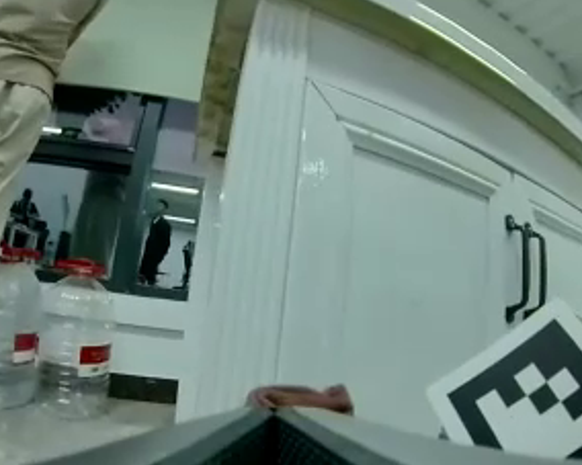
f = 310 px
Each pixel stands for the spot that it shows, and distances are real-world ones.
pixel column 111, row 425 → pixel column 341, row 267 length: 95.9 centimetres
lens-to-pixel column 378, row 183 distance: 27.2 centimetres
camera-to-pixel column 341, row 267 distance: 24.0 centimetres
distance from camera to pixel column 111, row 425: 75.2 centimetres
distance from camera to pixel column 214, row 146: 58.4 centimetres
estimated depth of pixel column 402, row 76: 30.3 centimetres
